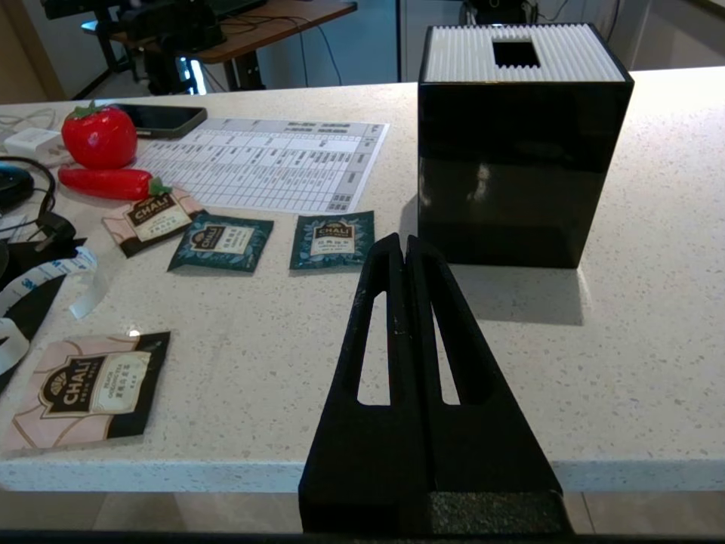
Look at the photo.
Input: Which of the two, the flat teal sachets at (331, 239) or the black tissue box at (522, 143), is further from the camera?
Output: flat teal sachets
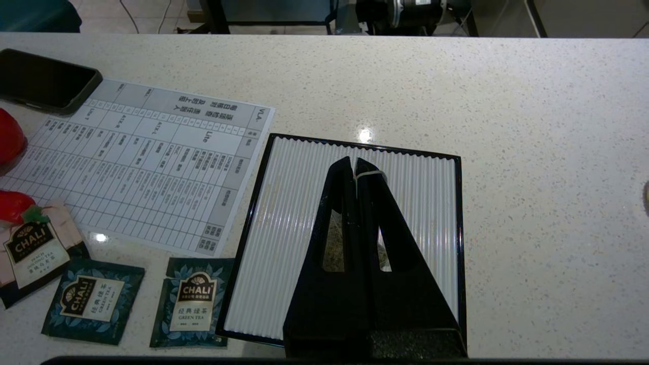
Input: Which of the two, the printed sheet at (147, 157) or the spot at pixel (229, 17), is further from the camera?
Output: spot at pixel (229, 17)
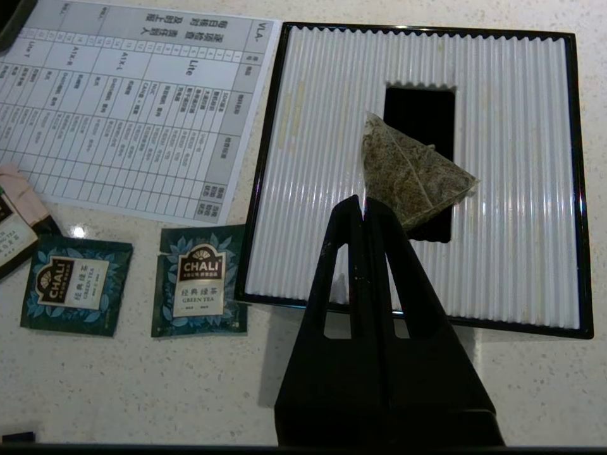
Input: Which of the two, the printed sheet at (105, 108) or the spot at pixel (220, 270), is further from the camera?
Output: printed sheet at (105, 108)
